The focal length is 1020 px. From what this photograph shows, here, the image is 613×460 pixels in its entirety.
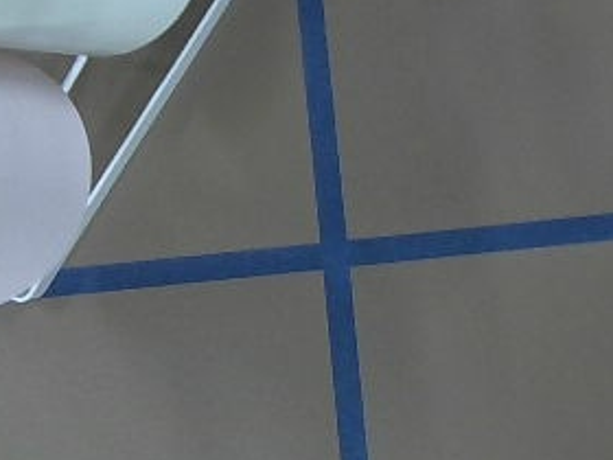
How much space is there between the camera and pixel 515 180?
370mm

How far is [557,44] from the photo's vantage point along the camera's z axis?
1.202ft

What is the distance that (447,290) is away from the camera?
0.374 metres

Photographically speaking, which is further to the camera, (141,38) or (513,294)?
(513,294)

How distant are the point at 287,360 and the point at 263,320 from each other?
0.017 metres

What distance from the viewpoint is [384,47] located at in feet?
1.222

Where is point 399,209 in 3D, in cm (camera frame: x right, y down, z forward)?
(3.4, -0.8, 37.4)

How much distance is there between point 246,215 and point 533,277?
0.353 feet

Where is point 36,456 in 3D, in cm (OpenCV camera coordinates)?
(-9.7, 8.1, 39.0)

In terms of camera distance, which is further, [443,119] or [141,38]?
[443,119]

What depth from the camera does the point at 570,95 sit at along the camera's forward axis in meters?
0.367

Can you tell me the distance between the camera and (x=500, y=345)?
0.372m

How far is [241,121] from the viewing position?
379 millimetres

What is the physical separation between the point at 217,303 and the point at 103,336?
0.043 meters

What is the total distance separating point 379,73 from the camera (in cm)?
37.3

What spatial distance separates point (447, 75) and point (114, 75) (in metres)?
0.123

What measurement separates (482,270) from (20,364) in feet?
0.565

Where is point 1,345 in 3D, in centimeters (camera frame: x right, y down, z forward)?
(-11.1, 4.1, 39.0)

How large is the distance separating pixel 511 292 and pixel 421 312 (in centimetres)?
3.4

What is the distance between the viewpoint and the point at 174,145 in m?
0.381

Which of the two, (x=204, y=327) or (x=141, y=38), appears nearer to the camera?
(x=141, y=38)
